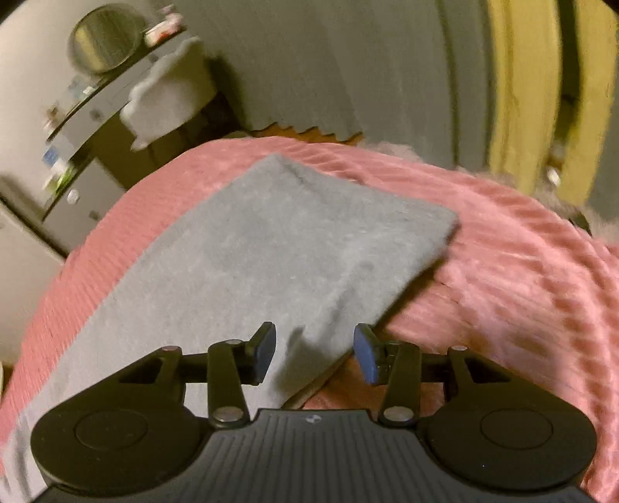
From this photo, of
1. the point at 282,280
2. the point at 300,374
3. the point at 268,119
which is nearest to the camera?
the point at 300,374

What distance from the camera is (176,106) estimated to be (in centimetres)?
96.2

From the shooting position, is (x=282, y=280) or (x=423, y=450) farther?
(x=282, y=280)

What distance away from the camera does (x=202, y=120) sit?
135.4cm

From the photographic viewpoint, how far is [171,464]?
0.126ft

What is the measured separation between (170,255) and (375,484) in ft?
0.892

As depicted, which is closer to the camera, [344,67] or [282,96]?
[344,67]

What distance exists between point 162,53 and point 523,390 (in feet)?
5.277

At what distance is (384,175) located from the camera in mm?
252

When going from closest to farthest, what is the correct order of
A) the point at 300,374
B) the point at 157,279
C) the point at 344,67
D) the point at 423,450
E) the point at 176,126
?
the point at 423,450
the point at 300,374
the point at 157,279
the point at 344,67
the point at 176,126

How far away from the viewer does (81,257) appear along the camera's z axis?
1.211 ft

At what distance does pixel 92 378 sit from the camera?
8.19 inches

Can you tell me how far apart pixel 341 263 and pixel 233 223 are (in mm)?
119

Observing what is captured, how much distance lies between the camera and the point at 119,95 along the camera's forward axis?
3.073 ft

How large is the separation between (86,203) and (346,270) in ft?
4.673

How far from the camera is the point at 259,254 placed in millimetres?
224

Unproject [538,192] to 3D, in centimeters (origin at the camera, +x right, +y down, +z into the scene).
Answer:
(61.3, -19.7, 59.4)

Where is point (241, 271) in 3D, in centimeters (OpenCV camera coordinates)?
(-5.7, 0.5, 22.0)

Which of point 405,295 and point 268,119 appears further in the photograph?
point 268,119

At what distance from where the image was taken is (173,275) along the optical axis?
9.53 inches

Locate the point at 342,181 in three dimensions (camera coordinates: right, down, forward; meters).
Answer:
(0.025, -0.074, 0.249)

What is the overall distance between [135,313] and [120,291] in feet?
0.175

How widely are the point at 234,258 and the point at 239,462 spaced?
7.84 inches
